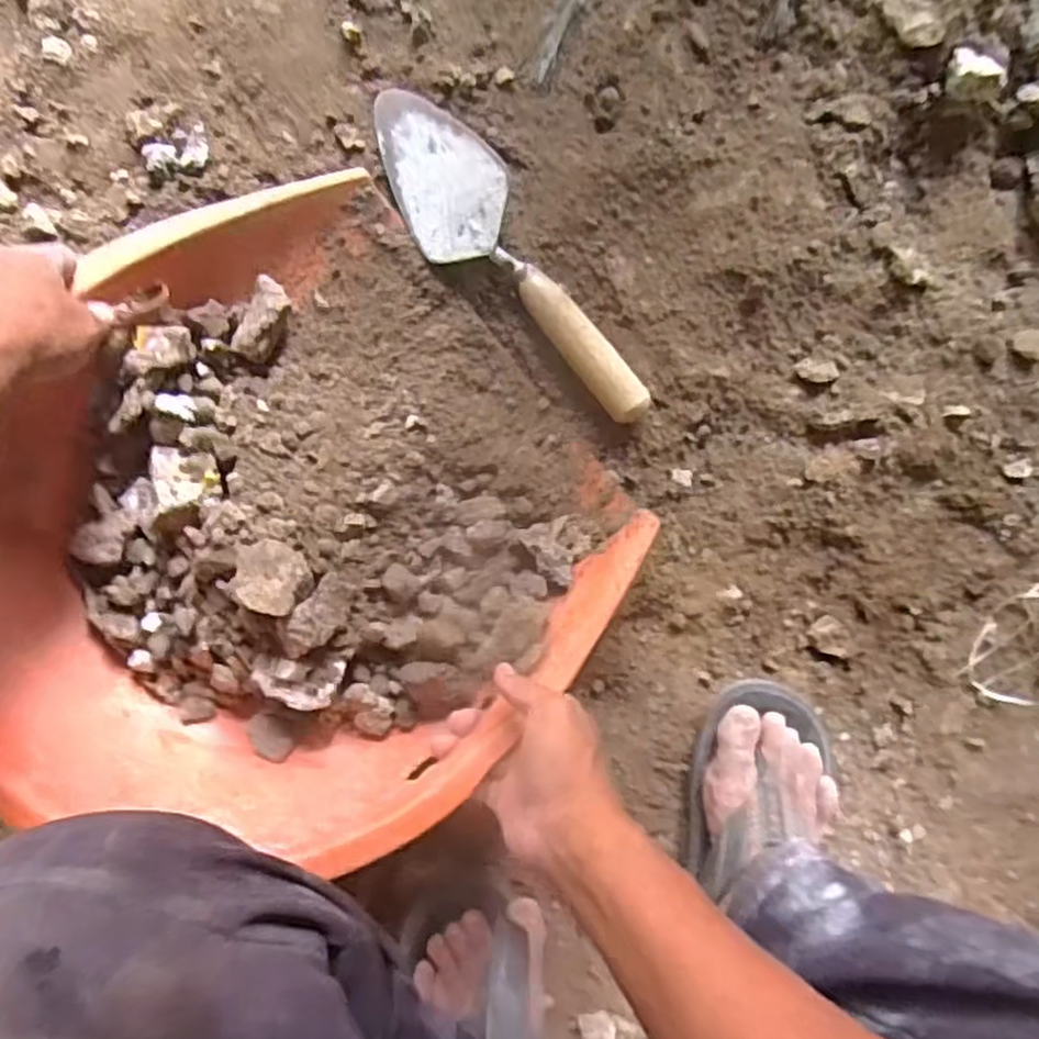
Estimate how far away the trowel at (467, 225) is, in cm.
57.5
